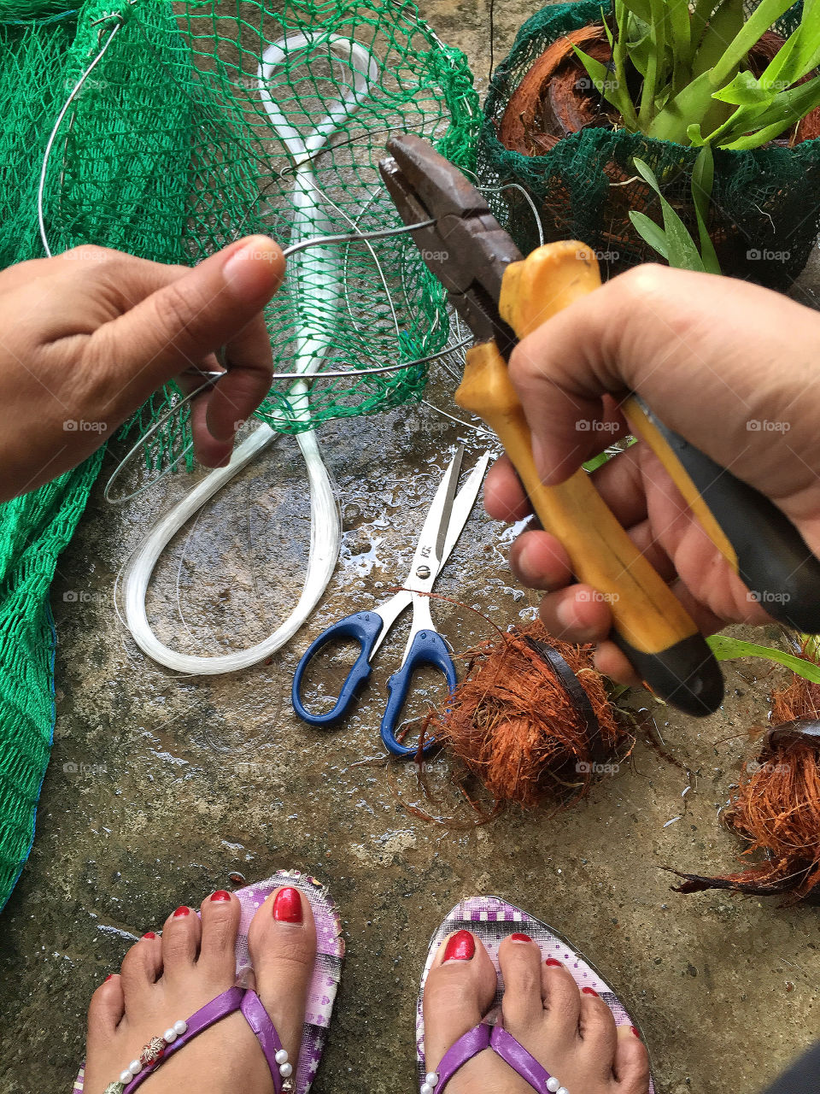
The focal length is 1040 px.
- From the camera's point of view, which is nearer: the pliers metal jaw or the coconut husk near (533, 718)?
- The pliers metal jaw, by the look of it.
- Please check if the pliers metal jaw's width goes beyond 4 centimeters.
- No.
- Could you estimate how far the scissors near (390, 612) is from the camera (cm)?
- It's roughly 45.5 centimeters from the lens.
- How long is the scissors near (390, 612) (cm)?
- That's around 13.6 centimeters.
